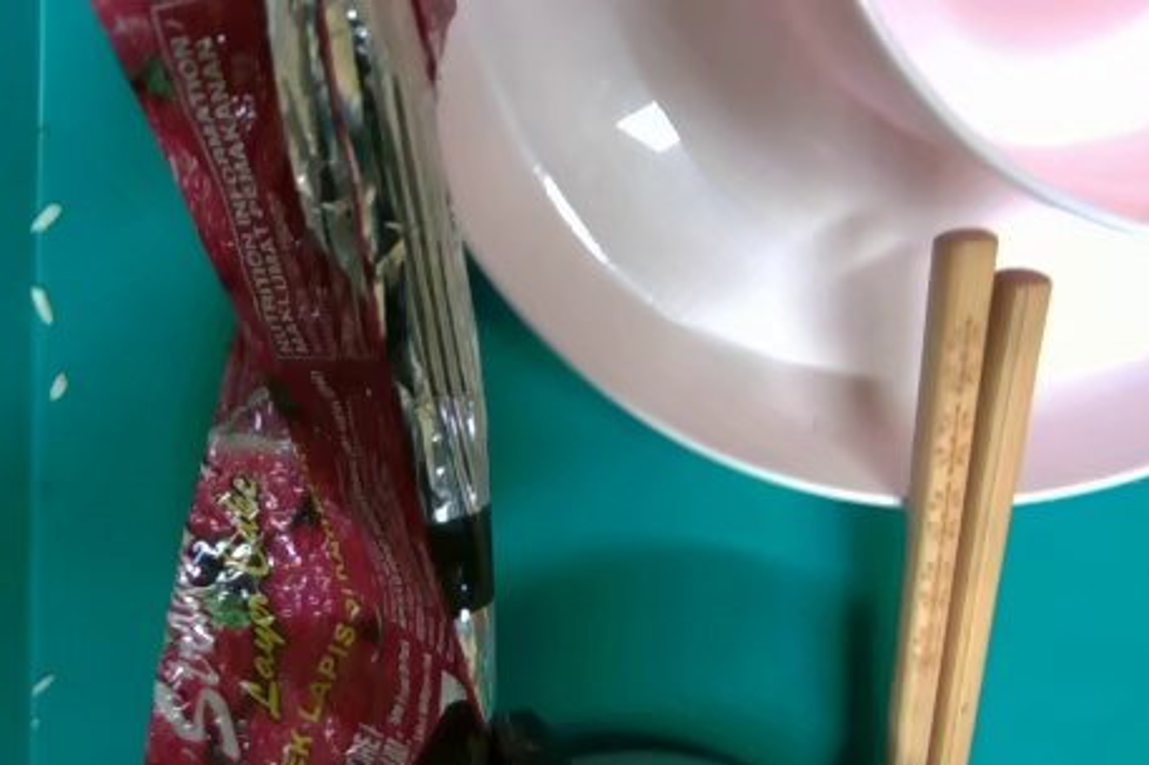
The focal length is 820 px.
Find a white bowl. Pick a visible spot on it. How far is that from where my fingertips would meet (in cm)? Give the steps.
Where the fingertips would meet: pixel (485, 742), depth: about 9.5 cm
White bowl: pixel (706, 211), depth: about 12.9 cm
Forward = object depth - fingertip depth = 12.9 - 9.5 = 3.4 cm
Right of the fingertips: about 3.5 cm
Down from the fingertips: about -7.2 cm
Total distance = sqrt(forward^2 + right^2 + down^2) = sqrt(3.4^2 + 3.5^2 + (-7.2)^2) = 8.7 cm
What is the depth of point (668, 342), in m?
0.130
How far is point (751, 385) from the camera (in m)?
0.134
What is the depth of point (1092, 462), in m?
0.130
